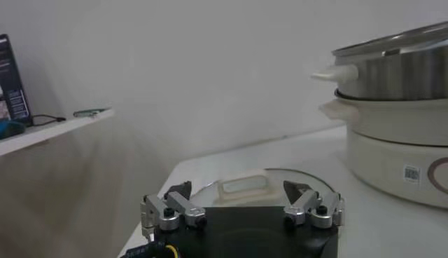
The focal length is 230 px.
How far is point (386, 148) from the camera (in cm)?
31.5
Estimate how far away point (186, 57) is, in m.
0.67
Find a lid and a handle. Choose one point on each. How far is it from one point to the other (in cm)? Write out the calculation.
Lid: pixel (432, 33), depth ≈ 23.7 cm
Handle: pixel (341, 74), depth ≈ 33.1 cm
Gap in the image plane ≈ 5.3 cm
Depth gap = 33.1 - 23.7 = 9.4 cm
Distance = √(gap in the image plane² + depth gap²) = √(5.3² + 9.4²) = 10.8 cm
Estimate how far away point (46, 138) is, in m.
0.41
